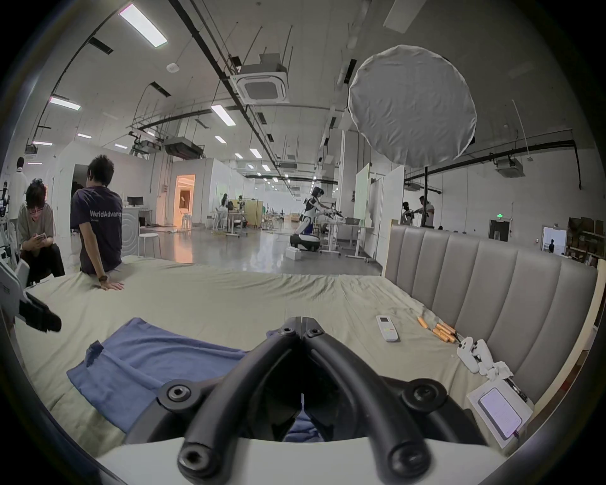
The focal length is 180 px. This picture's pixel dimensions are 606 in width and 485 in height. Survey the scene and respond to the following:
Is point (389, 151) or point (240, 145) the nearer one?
point (389, 151)

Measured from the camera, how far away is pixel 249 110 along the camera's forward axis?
4.472 m

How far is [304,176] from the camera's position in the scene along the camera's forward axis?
7166 mm

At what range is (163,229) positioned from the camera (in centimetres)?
529.9

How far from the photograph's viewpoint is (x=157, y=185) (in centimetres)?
544.0

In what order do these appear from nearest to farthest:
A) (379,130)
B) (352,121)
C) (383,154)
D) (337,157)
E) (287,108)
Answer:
(379,130) < (383,154) < (352,121) < (287,108) < (337,157)

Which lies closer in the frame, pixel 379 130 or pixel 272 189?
pixel 379 130

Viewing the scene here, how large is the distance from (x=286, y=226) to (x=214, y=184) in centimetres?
344.5

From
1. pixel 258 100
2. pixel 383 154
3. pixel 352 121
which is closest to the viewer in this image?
pixel 383 154

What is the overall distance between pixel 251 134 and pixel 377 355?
789.4 centimetres

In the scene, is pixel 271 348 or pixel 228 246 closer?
pixel 271 348

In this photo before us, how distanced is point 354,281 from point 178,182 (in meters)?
8.213

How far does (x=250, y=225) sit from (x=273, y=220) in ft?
3.098

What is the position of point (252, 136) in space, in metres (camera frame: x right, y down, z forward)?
(-2.107, -4.356, 6.366)

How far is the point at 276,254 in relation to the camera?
377.2 cm

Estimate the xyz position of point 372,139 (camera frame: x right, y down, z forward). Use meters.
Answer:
(0.488, -0.729, 1.066)

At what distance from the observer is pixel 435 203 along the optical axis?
7.013m

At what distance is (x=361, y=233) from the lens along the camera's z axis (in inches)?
177.45

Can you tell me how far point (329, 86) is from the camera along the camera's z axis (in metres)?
3.868

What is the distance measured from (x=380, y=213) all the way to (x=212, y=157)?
7263mm

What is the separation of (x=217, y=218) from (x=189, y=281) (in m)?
6.218

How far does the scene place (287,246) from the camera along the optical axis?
4599 mm

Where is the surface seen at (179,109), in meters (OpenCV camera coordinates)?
(-4.291, -4.643, 4.062)
